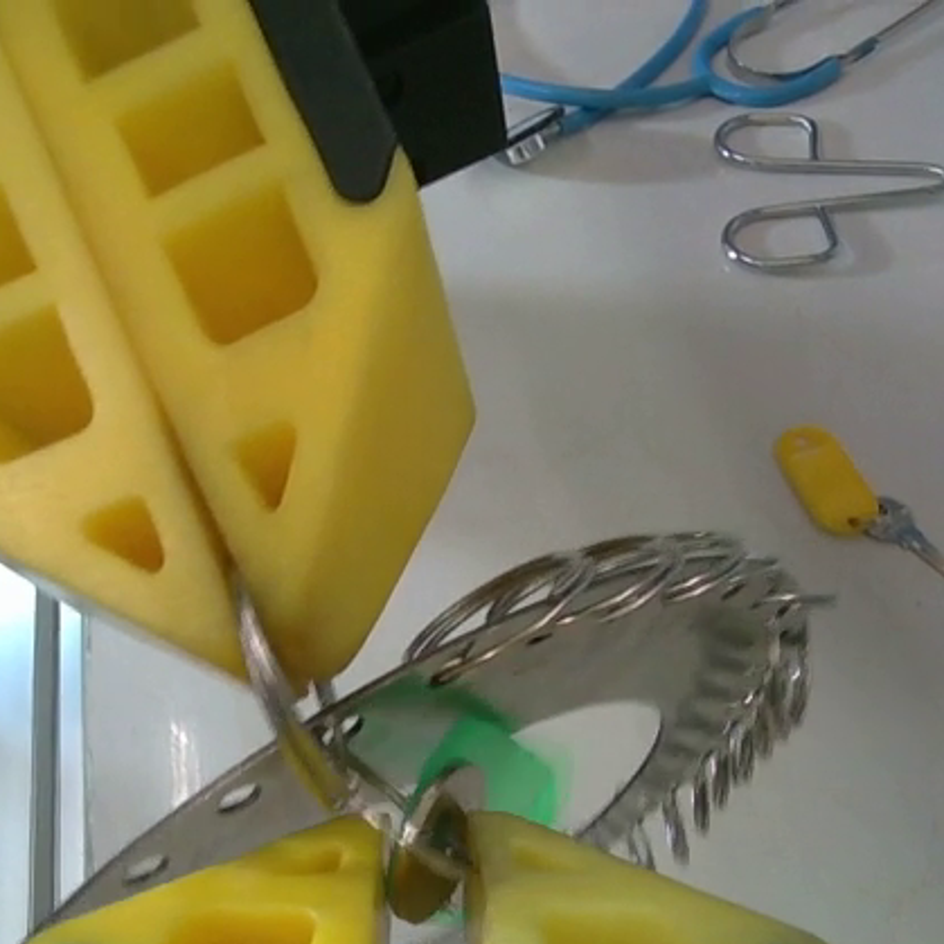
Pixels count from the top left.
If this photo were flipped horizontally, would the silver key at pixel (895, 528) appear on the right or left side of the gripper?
Left.
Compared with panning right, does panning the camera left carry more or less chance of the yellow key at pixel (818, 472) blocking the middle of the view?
Less.
